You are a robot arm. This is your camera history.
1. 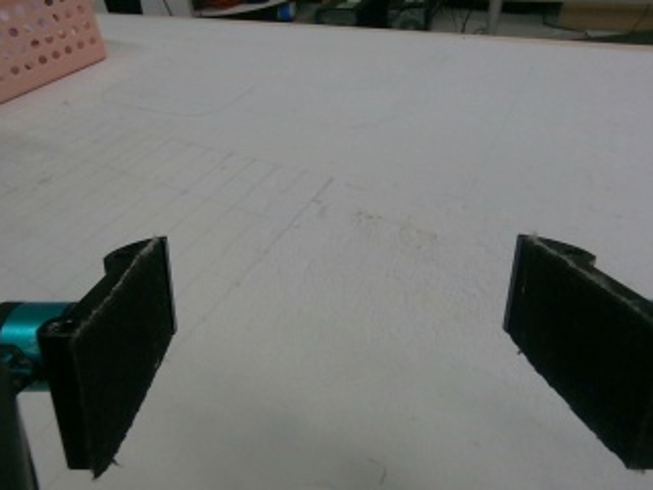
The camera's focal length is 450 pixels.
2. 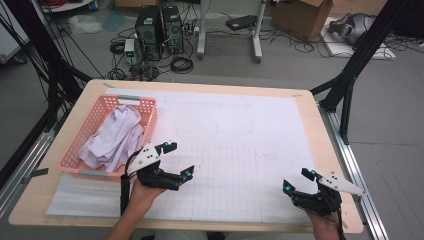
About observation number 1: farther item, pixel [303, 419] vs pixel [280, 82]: pixel [280, 82]
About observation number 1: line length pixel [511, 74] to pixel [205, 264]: 28.9 centimeters
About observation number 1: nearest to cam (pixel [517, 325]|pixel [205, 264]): pixel [517, 325]
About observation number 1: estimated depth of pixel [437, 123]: 30.9 centimeters
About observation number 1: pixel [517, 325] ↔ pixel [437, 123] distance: 23.5 centimeters
